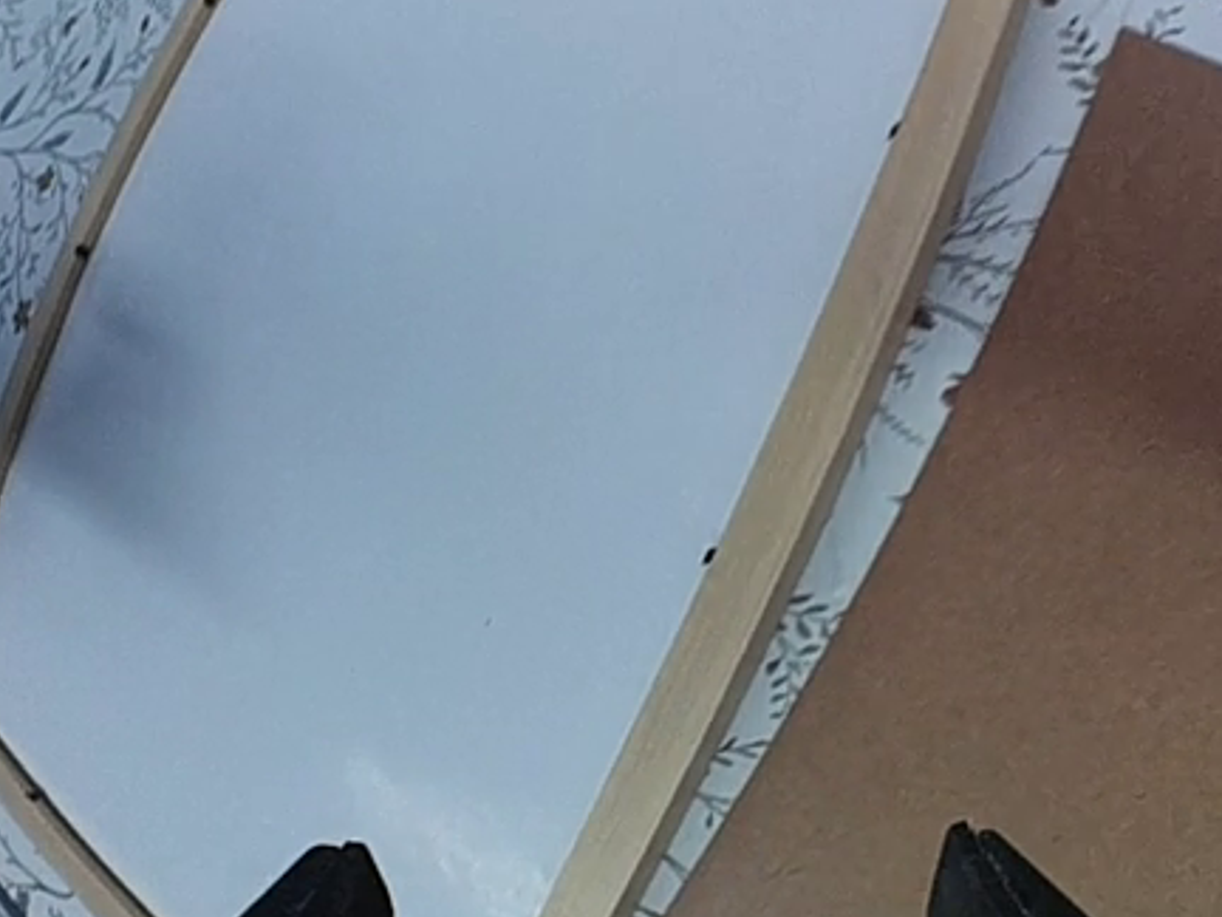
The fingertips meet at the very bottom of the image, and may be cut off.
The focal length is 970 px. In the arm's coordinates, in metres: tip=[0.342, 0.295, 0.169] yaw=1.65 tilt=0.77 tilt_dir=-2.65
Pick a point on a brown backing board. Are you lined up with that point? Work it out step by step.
Brown backing board: at (1189, 629)
Where the gripper would land if it went straight down: (872, 735)
Error right in the image: about 0.085 m
Error up in the image: about 0.021 m
Image right, in the arm's axes = (cos(yaw), sin(yaw)) = (cos(1.65), sin(1.65)) = (-0.079, 0.997)
Image up, in the arm's axes = (-sin(yaw), cos(yaw)) = (-0.997, -0.079)
Move = error right * image right + error up * image up = 0.085 * (-0.079, 0.997) + 0.021 * (-0.997, -0.079) = (-0.028, 0.083) m
Goal = tip + move = (0.342, 0.295) + (-0.028, 0.083) = (0.314, 0.378) m
Distance to move = sqrt((-0.028)^2 + 0.083^2) = 0.088 m
Lined up (within 0.02 m)? 0.088 >= 0.02, so no
